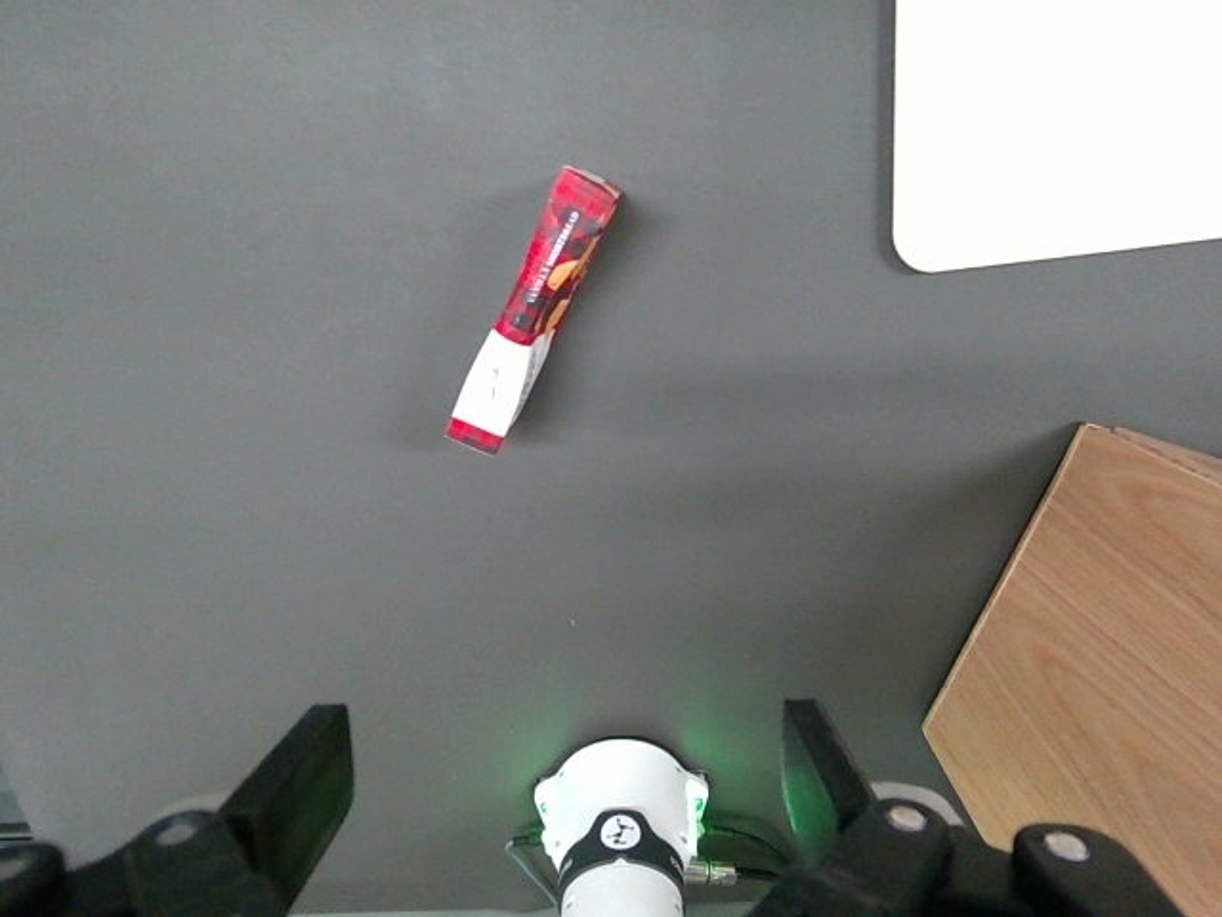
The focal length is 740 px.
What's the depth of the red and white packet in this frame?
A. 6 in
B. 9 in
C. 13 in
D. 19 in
D
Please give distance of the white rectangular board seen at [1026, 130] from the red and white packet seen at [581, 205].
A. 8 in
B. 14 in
B
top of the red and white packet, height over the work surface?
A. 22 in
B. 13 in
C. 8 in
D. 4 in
D
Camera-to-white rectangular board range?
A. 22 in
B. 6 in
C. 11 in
A
